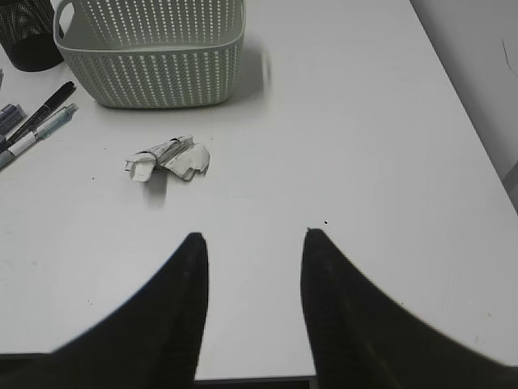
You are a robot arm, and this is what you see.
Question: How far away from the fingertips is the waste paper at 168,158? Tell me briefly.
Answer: I'd put it at 319 mm.

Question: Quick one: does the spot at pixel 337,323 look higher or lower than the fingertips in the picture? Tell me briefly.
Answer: In the picture, the spot at pixel 337,323 appears lower than the fingertips.

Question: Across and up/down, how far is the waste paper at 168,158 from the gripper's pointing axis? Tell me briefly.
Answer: It's 88 mm left and 80 mm down.

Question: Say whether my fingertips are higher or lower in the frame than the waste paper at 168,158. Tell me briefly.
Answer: In the frame, the fingertips appear lower than the waste paper at 168,158.

